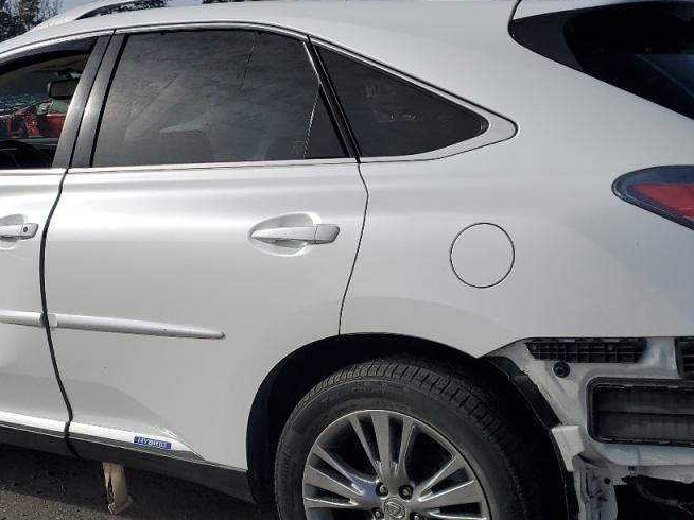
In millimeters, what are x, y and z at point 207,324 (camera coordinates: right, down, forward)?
(-430, 197, 3194)

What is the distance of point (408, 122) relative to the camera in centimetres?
305

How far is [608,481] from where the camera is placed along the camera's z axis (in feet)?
9.14

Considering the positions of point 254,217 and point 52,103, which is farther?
point 52,103

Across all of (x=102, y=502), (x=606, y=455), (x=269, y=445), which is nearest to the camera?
(x=606, y=455)

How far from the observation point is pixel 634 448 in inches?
106

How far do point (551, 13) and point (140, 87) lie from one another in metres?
1.40

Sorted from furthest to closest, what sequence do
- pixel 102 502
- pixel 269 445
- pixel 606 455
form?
1. pixel 102 502
2. pixel 269 445
3. pixel 606 455

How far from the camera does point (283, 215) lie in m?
3.07

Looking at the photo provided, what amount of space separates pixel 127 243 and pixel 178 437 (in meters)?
0.65

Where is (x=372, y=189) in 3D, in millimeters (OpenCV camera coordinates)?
(71, -198, 2981)

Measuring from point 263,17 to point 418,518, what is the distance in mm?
1648

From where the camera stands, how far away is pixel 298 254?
3.03 m

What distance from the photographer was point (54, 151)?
3.70 m

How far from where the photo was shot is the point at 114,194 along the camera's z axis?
344 centimetres

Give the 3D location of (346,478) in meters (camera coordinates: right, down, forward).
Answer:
(0.00, 0.64, 3.07)

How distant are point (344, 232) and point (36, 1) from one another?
92.3ft

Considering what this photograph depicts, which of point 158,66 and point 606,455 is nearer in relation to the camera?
point 606,455

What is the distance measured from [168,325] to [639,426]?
56.7 inches

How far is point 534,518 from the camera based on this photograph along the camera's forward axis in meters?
2.80

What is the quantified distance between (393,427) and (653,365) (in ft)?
2.40

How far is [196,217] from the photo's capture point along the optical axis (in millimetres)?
3234

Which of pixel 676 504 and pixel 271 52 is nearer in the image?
pixel 676 504
